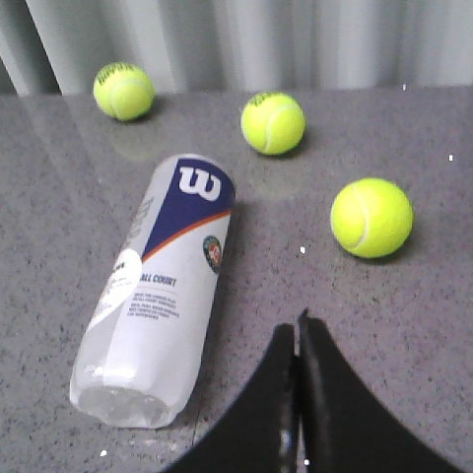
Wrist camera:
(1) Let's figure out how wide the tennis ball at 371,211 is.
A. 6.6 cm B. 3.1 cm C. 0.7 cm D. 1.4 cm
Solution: A. 6.6 cm
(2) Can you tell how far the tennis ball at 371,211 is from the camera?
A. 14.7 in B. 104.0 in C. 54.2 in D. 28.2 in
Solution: A. 14.7 in
